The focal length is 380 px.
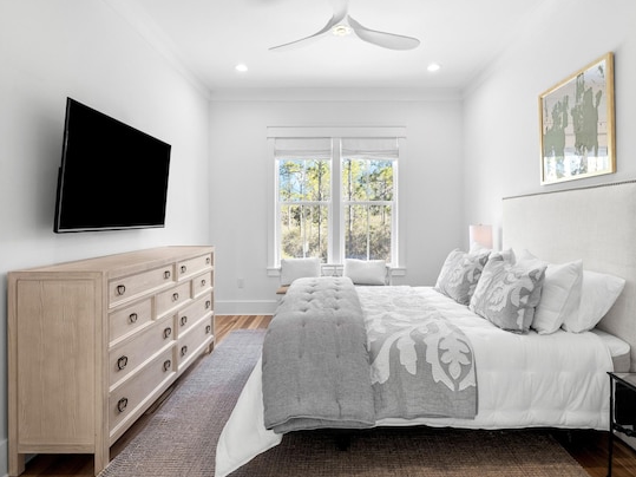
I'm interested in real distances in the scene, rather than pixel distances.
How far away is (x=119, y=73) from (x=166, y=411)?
8.03ft

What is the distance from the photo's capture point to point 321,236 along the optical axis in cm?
496

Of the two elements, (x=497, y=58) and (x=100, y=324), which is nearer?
(x=100, y=324)

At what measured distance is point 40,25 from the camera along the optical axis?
210 cm

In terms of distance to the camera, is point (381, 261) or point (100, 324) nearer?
point (100, 324)

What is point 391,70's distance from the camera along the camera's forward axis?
4.09 m

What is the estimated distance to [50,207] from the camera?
222 centimetres

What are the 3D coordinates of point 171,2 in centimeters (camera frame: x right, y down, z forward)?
(-111, -179, 285)

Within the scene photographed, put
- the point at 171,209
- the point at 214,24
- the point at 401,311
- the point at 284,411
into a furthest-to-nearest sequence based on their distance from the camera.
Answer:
the point at 171,209 > the point at 214,24 > the point at 401,311 > the point at 284,411

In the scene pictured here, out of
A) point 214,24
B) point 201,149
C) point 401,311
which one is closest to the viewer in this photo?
point 401,311

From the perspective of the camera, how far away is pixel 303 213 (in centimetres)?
495

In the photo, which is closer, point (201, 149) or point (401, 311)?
point (401, 311)

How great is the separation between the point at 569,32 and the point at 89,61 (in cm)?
330

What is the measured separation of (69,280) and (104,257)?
72 centimetres

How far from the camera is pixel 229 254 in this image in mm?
4911

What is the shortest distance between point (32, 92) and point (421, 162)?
394cm

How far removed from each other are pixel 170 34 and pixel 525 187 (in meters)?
3.41

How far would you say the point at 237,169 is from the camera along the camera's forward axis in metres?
4.87

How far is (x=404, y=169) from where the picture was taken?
15.7 ft

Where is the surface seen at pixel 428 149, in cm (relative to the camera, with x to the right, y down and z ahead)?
(142, -114, 477)

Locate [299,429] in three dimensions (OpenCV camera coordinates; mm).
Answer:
(-87, 912, 1885)

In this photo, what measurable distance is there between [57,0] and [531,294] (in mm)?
3201

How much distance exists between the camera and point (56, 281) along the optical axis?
6.24ft
